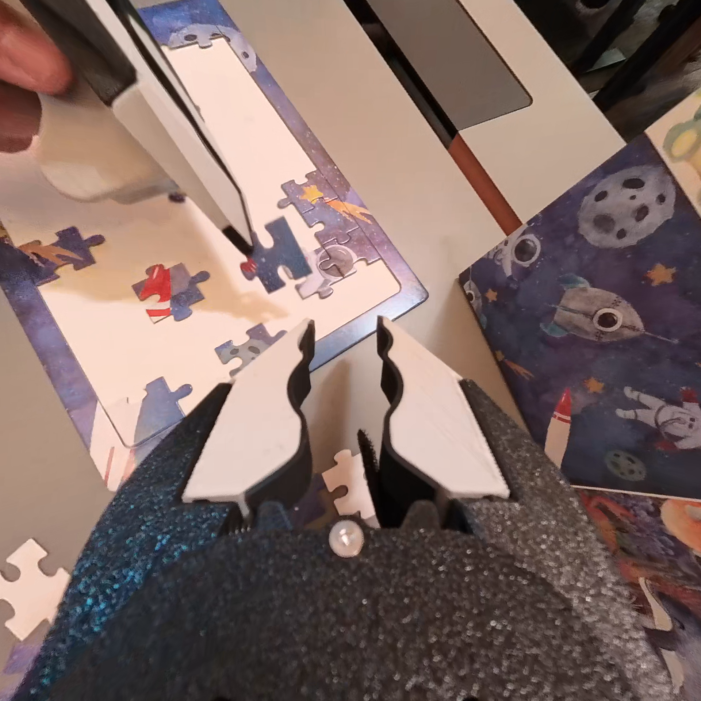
Figure out whether the spot at pixel (x=440, y=372) or the spot at pixel (x=199, y=479) is nearer the camera. Answer in JSON.
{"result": "spot at pixel (x=199, y=479)"}
The spot at pixel (x=29, y=233) is how far from the camera (m)? Roughly is fine. Answer in JSON.
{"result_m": 0.17}
Compare the depth of the spot at pixel (x=604, y=30) and the spot at pixel (x=433, y=492); which is closer to the camera? Answer in JSON.
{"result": "spot at pixel (x=433, y=492)"}
Can you tell how far the spot at pixel (x=406, y=421) is from the camera (m)? Roughly is fine. Answer in JSON.
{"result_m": 0.08}
What is the distance between the spot at pixel (x=29, y=233) and the spot at pixel (x=199, y=479), measured point to point (m)? Roughly is fine. Answer in JSON.
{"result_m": 0.21}
How far is the spot at pixel (x=526, y=318) from where the picture was taken (m)? Roughly is fine. Answer in JSON.
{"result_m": 0.17}
In three-dimensional space, how far apart are the spot at pixel (x=526, y=318) and the spot at pixel (x=433, y=492) (m)? Roughly is fine. Answer in JSON.
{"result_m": 0.15}
